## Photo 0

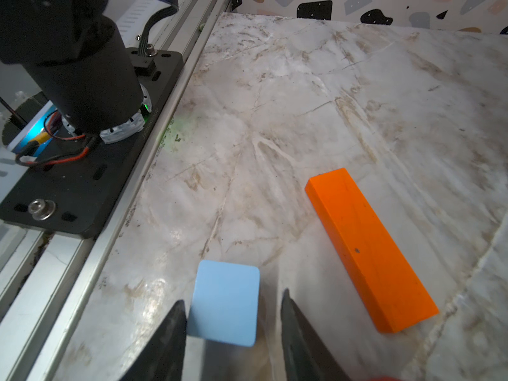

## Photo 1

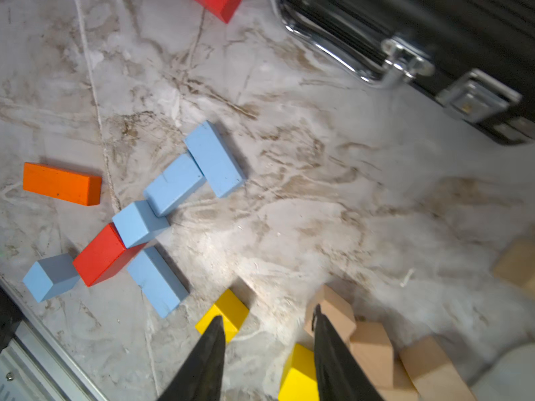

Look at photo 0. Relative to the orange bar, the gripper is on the left.
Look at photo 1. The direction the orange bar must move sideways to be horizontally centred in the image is right.
